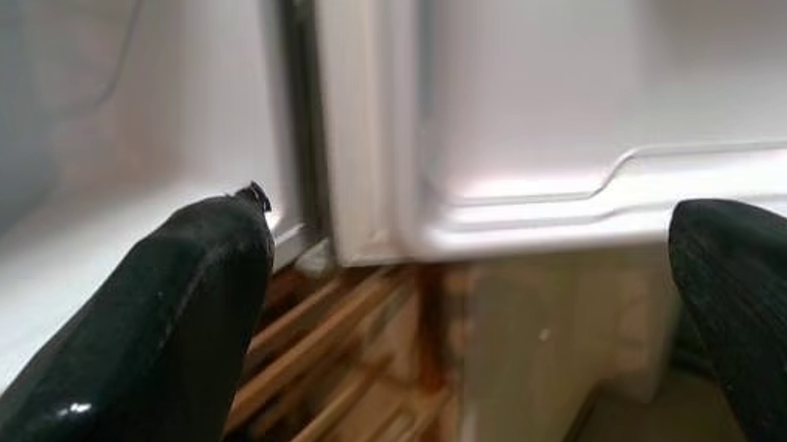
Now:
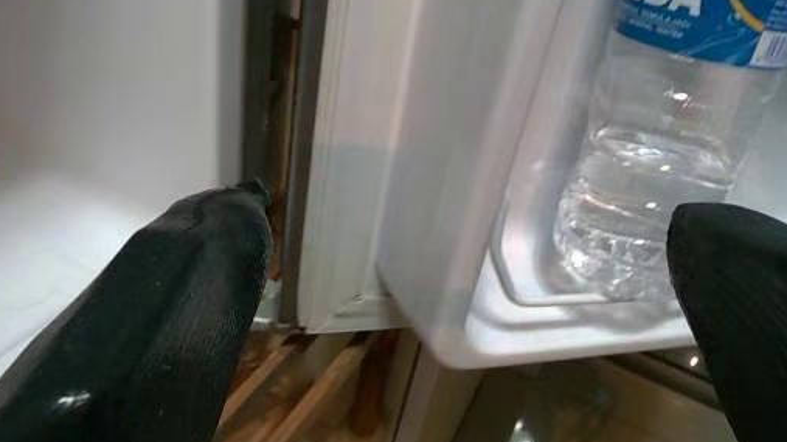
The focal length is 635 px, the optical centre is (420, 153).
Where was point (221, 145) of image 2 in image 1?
[277, 142]
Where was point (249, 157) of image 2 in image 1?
[295, 150]
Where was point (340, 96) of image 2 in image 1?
[334, 98]
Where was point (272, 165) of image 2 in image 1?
[310, 153]
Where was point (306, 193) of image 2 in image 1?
[328, 167]
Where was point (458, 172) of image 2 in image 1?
[393, 130]
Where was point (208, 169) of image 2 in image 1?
[272, 160]
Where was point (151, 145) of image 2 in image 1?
[239, 149]
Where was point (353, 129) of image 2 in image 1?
[345, 118]
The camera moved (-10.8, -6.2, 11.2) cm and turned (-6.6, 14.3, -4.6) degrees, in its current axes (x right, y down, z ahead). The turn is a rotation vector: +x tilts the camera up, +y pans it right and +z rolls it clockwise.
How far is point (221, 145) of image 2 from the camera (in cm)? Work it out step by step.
Match in image 1: (277, 142)
Lens distortion: small
Without the rotation = (277, 142) rotated by (6.6, -14.3, 4.6) degrees = (99, 44)
Parallax in x = 99 - 221 = -122 px
Pixels from centre = 99 - 420 = -321 px
Depth = (focal length * move right - pixels from centre * move ahead) / parallax = (635 * (-10.8) - (-321) * 11.2) / (-122) = (-6858 - (-3595.2)) / (-122) = -3262.8 / (-122) = 26.7 cm
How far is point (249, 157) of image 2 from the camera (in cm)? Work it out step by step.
Match in image 1: (295, 150)
Lens distortion: small
Without the rotation = (295, 150) rotated by (6.6, -14.3, 4.6) degrees = (120, 55)
Parallax in x = 120 - 249 = -129 px
Pixels from centre = 120 - 420 = -300 px
Depth = (focal length * move right - pixels from centre * move ahead) / parallax = (635 * (-10.8) - (-300) * 11.2) / (-129) = (-6858 - (-3360)) / (-129) = -3498 / (-129) = 27.1 cm
